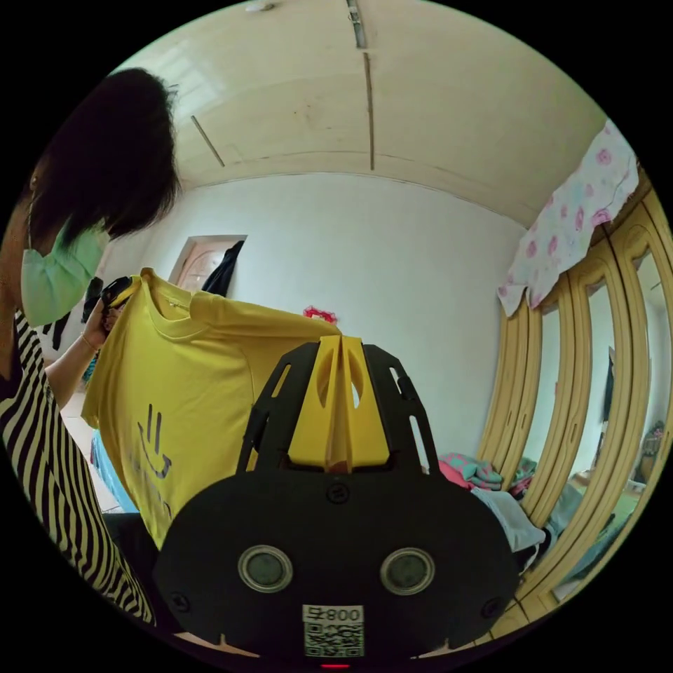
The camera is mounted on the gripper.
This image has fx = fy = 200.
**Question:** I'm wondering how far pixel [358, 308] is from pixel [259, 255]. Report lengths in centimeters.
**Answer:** about 149.7 cm

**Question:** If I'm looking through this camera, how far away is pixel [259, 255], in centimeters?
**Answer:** about 229.8 cm

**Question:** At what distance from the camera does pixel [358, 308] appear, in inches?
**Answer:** about 80.6 in

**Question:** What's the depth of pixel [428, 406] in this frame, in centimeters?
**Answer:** about 174.2 cm

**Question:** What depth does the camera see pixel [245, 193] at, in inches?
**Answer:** about 97.9 in

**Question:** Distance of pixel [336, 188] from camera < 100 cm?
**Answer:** no

